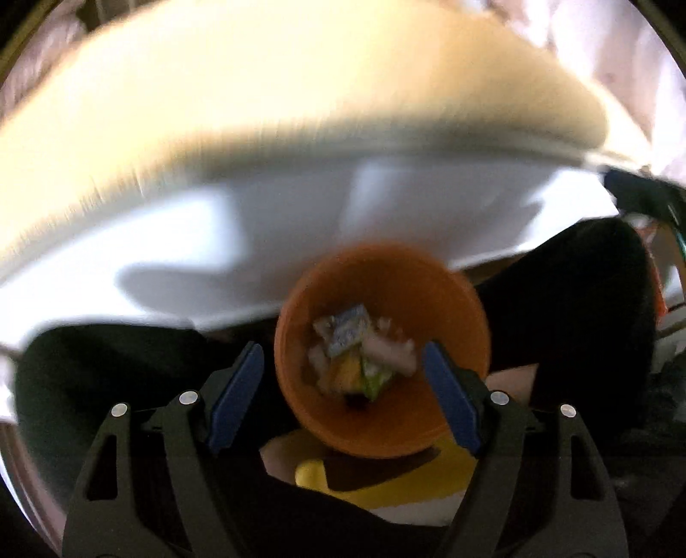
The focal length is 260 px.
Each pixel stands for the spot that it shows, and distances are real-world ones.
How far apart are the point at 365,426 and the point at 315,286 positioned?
8.68 inches

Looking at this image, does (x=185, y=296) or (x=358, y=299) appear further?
(x=358, y=299)

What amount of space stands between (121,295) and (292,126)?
0.849ft

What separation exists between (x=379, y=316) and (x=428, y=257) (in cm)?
18.8

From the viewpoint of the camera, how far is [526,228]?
378 mm

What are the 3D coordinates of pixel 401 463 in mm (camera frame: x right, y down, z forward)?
(88, 283, 328)

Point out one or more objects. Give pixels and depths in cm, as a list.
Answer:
- blue box [345, 330]: 39.9 cm
- orange bin [381, 434]: 30.8 cm

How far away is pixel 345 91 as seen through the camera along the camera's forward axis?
139 mm

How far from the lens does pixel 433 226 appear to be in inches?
11.24

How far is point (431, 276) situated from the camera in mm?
303

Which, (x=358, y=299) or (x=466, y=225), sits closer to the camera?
(x=466, y=225)

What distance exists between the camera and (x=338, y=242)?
0.264 meters

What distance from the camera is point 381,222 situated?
0.250 metres

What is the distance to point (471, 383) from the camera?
0.080 m

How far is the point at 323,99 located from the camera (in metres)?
0.140

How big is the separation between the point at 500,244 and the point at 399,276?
225mm

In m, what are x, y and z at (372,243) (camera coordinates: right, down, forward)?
(0.030, -0.038, 0.281)

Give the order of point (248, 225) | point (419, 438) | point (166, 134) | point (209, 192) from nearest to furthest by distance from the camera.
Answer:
1. point (166, 134)
2. point (209, 192)
3. point (248, 225)
4. point (419, 438)
